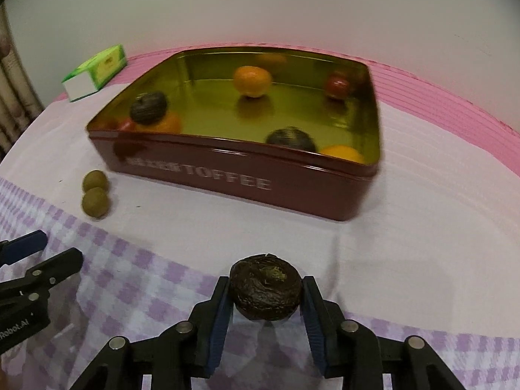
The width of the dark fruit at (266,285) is 3.5 centimeters.
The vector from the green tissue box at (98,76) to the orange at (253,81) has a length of 35.5 centimeters.
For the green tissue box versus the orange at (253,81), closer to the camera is the orange.
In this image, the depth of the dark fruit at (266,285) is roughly 10.5 centimeters.
